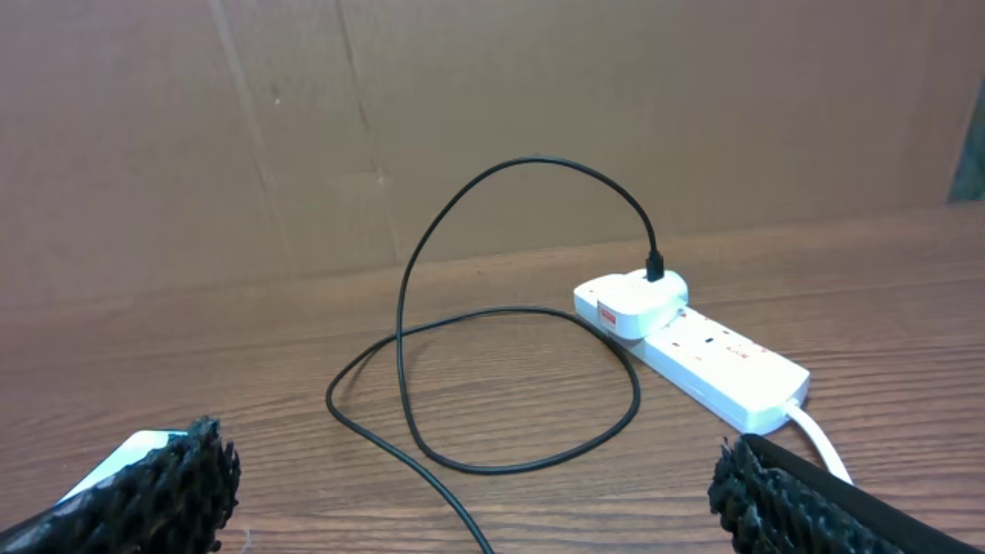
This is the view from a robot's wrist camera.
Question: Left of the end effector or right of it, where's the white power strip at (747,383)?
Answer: right

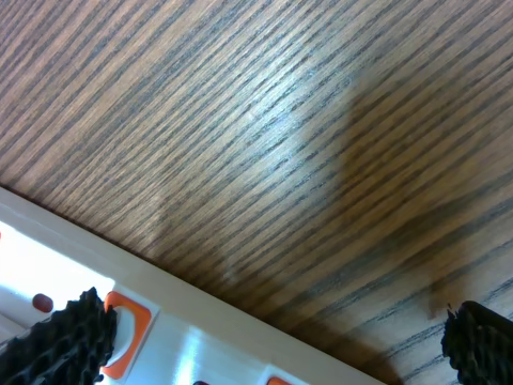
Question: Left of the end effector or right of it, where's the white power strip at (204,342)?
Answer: left

